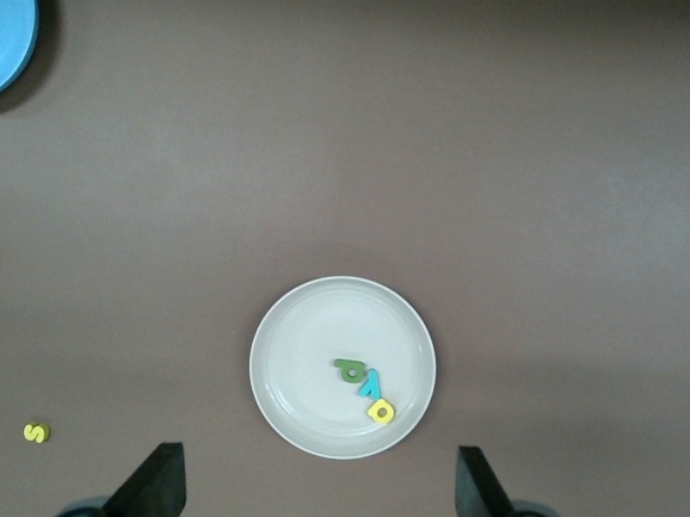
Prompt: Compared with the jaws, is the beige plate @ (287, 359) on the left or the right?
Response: left

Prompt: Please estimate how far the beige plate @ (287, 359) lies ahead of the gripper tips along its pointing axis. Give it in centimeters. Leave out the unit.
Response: 34.0

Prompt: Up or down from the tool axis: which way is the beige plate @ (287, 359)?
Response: down

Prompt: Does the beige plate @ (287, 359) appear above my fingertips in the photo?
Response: yes

